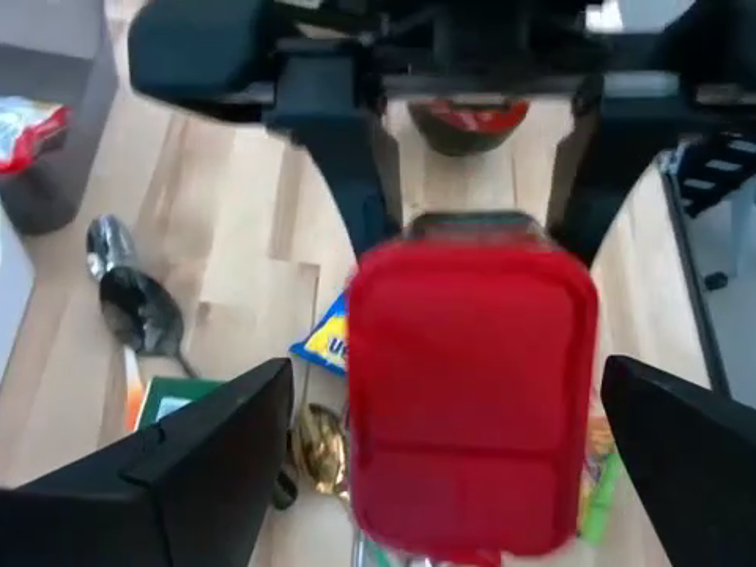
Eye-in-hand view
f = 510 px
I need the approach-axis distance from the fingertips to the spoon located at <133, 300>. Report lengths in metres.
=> 0.226
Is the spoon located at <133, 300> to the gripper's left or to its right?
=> left
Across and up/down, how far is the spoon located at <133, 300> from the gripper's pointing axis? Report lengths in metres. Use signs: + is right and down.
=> -0.196, 0.070
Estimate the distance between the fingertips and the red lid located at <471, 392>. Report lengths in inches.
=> 0.5
